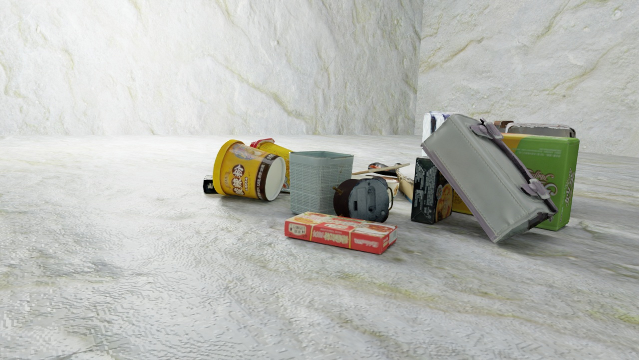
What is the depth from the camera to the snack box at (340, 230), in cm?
67.5
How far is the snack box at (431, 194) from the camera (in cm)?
83.7
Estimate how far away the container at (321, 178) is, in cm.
81.6
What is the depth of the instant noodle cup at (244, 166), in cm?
93.7
